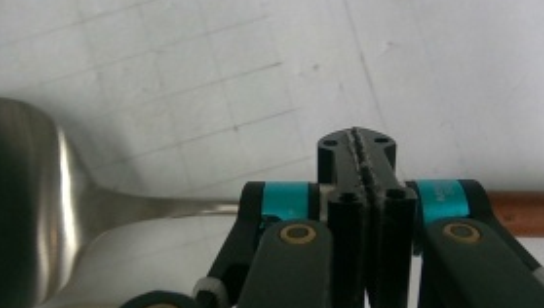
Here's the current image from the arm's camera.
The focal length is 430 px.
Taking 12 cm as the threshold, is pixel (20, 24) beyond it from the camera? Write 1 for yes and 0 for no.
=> 1
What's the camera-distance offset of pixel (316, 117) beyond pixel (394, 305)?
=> about 9 cm
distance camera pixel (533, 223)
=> about 15 cm
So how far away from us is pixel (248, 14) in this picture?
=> about 17 cm
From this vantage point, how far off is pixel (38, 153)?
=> about 18 cm
